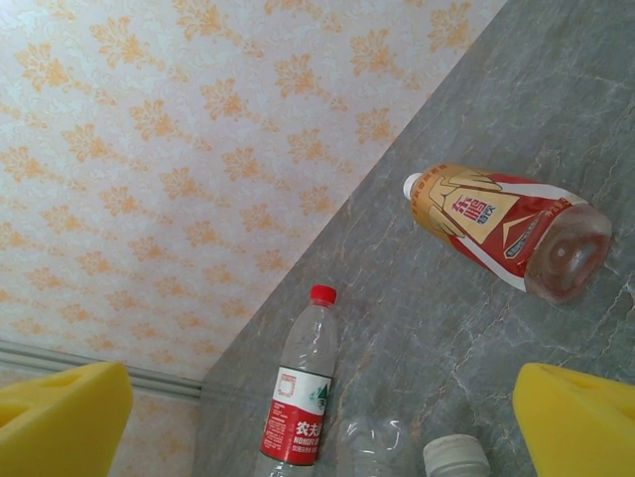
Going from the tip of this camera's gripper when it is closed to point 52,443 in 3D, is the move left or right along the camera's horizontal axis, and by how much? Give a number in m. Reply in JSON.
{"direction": "left", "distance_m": 0.048}

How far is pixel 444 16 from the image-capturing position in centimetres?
44.1

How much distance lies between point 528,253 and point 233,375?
607 millimetres

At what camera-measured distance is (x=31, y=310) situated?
683 millimetres

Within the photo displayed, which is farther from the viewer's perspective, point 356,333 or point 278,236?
point 278,236

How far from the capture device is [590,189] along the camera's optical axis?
0.28 m

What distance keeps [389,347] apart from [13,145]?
1.715ft

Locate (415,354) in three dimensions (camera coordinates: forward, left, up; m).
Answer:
(0.358, -0.087, -0.110)

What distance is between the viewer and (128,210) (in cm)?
56.9

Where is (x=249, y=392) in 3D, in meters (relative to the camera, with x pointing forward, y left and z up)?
(0.627, 0.117, -0.254)

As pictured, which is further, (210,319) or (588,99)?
(210,319)

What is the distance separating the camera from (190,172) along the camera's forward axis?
0.54m

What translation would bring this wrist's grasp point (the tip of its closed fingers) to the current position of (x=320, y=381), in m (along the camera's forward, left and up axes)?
(0.328, 0.001, -0.123)

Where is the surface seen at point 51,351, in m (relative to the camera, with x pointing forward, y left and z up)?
(0.757, 0.533, -0.228)

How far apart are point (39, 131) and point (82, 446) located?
0.54 m

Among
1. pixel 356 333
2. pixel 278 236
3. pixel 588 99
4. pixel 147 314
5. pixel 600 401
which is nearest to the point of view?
pixel 600 401

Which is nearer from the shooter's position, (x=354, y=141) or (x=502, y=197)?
(x=502, y=197)

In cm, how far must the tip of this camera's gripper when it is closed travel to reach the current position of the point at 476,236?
20.5

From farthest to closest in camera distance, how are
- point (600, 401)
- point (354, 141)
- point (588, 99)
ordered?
point (354, 141), point (588, 99), point (600, 401)

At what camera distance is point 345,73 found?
1.549 feet

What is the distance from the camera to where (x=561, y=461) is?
78 millimetres

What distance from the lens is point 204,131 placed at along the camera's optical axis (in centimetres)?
50.3

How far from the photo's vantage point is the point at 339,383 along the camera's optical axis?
438 mm

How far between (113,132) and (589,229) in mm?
516

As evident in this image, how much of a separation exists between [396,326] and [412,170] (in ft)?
0.62

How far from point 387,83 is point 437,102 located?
0.217ft

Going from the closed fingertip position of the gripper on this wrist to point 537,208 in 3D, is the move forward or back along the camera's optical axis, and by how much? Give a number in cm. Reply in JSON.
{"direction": "forward", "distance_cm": 14.8}
